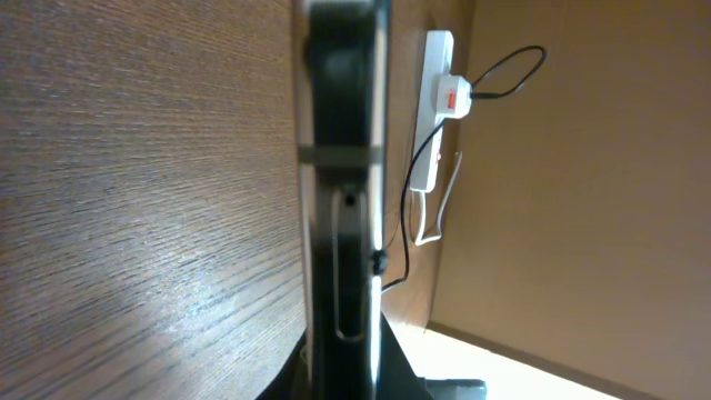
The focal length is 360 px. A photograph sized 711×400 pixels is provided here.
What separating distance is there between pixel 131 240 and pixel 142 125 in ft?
0.138

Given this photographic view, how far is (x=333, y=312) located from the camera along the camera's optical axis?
5.6cm

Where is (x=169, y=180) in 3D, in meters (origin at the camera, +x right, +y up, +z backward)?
(-0.074, 0.008, -0.142)

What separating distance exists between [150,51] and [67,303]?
0.089 m

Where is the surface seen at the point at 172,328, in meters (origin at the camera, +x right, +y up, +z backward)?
(-0.079, -0.055, -0.154)

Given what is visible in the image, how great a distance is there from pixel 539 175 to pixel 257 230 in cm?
73.4

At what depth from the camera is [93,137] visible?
0.372 feet

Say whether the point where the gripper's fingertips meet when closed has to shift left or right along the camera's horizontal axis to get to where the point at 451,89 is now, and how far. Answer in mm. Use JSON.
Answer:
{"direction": "right", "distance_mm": 116}

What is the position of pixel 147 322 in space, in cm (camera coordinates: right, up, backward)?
(-8.3, -4.9, -14.2)

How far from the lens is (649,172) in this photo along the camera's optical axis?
695 mm

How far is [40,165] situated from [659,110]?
2.948 ft

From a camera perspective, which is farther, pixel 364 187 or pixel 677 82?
pixel 677 82

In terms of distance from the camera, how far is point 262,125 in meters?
0.189

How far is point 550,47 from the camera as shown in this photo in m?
0.745

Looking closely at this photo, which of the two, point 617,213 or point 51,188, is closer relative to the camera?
point 51,188

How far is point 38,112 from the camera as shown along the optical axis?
0.100m

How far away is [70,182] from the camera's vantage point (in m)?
0.109

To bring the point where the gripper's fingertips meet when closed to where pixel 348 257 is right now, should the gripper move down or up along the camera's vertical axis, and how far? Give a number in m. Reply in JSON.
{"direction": "up", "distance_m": 0.025}

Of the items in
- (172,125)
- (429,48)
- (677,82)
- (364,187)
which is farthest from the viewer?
(677,82)

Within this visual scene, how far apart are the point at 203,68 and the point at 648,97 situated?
83.5cm

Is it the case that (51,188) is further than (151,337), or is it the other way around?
(151,337)

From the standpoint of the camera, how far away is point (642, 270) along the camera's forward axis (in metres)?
0.715

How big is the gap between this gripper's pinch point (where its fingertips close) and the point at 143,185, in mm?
94

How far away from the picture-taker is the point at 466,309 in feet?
2.849

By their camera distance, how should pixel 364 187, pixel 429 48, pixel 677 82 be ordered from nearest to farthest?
1. pixel 364 187
2. pixel 429 48
3. pixel 677 82

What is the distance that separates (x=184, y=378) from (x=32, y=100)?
5.07 inches

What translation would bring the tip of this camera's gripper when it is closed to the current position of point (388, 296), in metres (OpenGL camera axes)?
(0.043, -0.092, -0.379)
